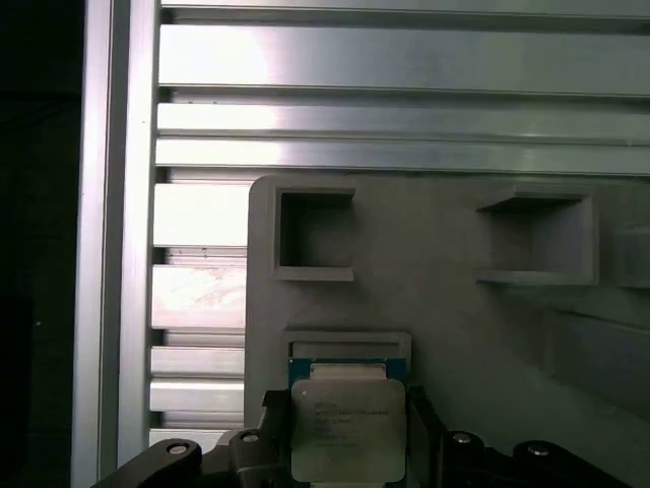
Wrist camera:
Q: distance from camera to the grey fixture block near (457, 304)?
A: 19.0 cm
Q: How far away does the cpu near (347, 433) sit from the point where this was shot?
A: 14.7 cm
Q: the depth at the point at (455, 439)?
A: 11.5 cm
